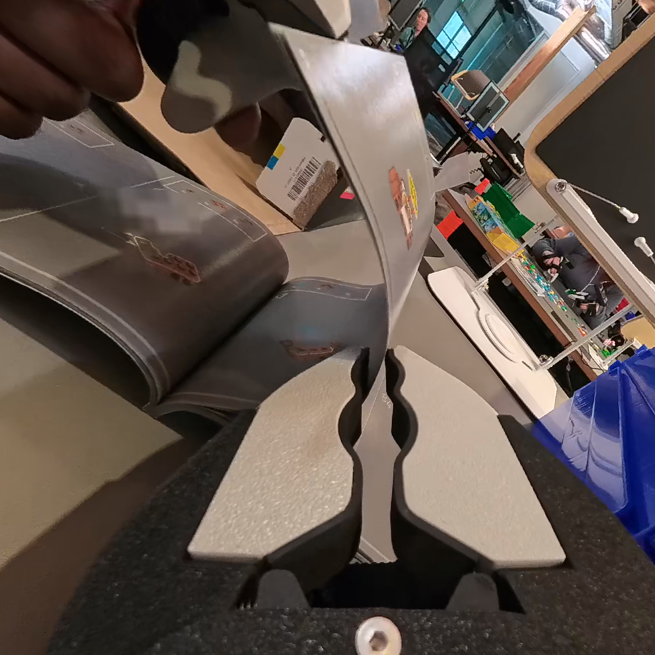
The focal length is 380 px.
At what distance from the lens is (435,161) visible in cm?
425.2

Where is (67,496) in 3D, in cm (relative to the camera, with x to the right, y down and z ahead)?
(-8.1, 5.5, 12.9)

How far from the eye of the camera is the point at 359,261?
370mm

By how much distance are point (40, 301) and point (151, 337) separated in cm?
5.1

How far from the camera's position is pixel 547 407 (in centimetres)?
43.0

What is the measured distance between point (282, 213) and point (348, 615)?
0.315 metres

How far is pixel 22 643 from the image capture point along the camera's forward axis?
0.102 metres

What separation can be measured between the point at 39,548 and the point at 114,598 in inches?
3.22

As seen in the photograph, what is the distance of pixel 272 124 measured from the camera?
0.396 meters

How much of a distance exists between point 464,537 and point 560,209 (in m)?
0.487

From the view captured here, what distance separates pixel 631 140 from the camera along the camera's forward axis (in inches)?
16.19

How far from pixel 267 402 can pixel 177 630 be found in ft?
0.174

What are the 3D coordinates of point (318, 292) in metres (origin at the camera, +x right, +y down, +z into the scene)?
(-0.002, -0.019, 0.230)

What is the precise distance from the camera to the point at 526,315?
1.631 m

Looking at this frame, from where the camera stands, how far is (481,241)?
154.1cm

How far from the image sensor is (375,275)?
1.224ft

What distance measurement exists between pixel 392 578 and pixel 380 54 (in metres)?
0.196

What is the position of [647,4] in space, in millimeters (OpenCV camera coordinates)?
(3980, -3934, 4732)
